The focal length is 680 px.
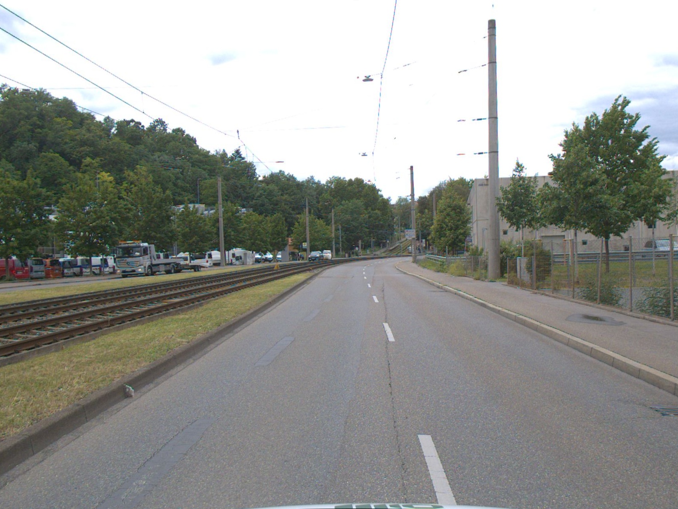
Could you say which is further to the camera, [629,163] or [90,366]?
[629,163]

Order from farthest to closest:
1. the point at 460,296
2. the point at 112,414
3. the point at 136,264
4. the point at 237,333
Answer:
the point at 136,264, the point at 460,296, the point at 237,333, the point at 112,414

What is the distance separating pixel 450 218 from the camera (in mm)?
57674

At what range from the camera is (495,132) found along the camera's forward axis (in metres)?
34.1

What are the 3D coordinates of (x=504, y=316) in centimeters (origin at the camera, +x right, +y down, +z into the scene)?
(391, 140, 1615)

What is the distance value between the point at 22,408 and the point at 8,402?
0.38m

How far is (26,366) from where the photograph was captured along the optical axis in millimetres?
9122

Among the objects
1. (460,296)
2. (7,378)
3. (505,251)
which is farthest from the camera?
(505,251)

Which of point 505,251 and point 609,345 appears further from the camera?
point 505,251

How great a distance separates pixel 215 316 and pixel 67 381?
7.23 metres

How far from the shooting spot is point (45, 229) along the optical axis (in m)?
48.1

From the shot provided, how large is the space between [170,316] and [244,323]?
8.66 ft

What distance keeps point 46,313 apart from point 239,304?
5.09 meters

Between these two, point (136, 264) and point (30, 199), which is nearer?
point (30, 199)

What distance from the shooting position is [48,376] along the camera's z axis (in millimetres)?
8284

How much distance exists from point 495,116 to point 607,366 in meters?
26.4

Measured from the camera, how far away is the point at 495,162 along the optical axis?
34073mm

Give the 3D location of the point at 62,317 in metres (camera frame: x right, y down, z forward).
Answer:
(-6.42, 1.41, 16.07)

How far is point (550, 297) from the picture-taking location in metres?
19.9

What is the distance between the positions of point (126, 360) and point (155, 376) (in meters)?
1.30

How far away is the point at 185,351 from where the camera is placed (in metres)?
9.66

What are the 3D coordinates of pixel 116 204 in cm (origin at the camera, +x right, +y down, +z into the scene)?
(-1924, -413, 5966)

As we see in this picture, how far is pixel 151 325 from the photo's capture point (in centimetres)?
1387
